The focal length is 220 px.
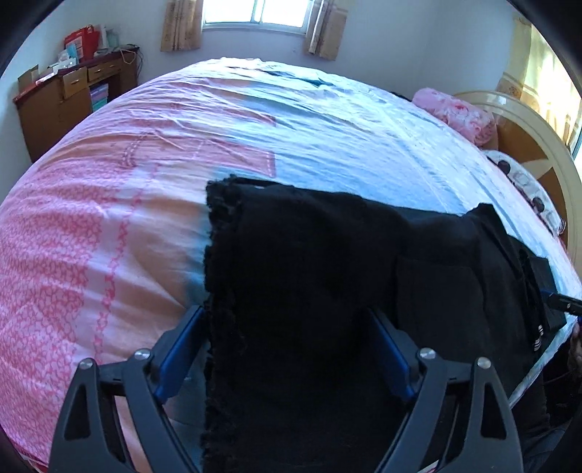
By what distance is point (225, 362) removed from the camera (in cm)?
7.7

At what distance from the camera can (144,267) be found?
104 millimetres

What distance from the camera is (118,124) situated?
6.62 inches

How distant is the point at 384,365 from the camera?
74 mm

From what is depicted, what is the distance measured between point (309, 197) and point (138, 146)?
17.1 centimetres

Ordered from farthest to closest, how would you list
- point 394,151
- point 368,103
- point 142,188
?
point 368,103 > point 394,151 > point 142,188

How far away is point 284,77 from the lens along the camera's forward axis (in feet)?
1.786

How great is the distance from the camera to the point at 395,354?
0.069m

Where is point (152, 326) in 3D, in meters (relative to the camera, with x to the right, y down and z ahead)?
(-0.064, 0.038, 0.090)

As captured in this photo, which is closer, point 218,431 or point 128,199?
point 218,431

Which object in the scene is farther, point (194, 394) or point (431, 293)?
point (431, 293)

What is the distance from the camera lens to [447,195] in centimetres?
24.5

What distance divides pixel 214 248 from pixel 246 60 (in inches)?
49.31

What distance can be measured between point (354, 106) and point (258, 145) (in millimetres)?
378

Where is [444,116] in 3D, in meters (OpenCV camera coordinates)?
(0.979, -0.809, 0.913)

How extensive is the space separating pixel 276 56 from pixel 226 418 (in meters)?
2.331

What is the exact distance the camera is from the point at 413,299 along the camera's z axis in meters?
0.104

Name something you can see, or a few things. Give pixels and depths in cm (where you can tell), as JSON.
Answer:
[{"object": "pink pillow", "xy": [454, 112]}, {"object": "curved headboard", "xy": [538, 131]}, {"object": "wooden dresser", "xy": [69, 98]}, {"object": "bed", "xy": [327, 120], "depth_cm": 30.7}]
